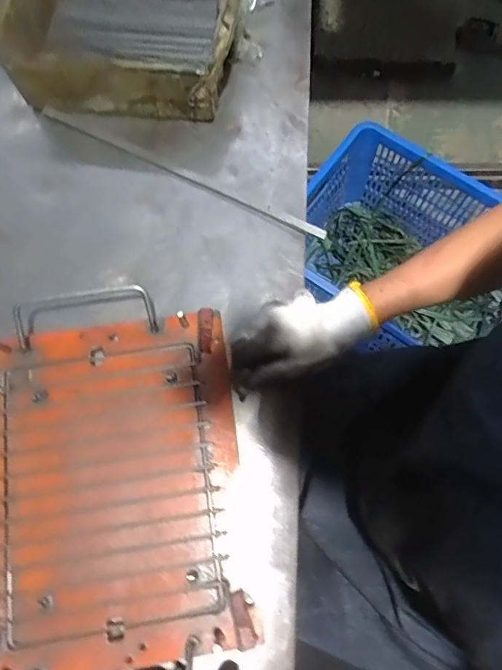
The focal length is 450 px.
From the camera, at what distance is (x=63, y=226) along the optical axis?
50.3 centimetres

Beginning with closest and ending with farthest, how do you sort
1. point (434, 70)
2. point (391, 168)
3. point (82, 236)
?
point (82, 236), point (391, 168), point (434, 70)

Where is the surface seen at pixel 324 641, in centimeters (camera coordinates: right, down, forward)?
(8.0, 33.4, 47.6)

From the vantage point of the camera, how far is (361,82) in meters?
1.376

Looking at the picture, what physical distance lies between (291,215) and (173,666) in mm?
447

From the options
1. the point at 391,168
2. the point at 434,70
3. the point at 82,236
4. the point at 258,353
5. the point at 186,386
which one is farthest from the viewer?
the point at 434,70

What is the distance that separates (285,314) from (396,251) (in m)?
0.861

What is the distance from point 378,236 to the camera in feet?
3.933

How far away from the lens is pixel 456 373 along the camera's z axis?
1.115 ft

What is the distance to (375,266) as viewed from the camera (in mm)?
1154

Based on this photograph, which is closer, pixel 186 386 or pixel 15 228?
pixel 186 386

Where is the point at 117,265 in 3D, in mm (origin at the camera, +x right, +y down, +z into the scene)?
(-144, -74, 492)

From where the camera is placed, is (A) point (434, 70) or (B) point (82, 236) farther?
(A) point (434, 70)

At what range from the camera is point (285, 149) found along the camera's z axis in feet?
1.732

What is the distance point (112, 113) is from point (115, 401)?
0.339 m

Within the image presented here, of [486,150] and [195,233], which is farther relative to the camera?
[486,150]

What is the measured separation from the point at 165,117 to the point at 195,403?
341 mm

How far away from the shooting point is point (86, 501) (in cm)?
41.4

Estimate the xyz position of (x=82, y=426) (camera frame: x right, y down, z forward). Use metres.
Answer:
(-0.161, 0.088, 0.432)

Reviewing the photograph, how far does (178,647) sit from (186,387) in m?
0.224

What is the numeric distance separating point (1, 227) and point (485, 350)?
493 mm

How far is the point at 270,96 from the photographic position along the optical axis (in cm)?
54.6

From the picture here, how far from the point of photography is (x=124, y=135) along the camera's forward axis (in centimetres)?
52.7
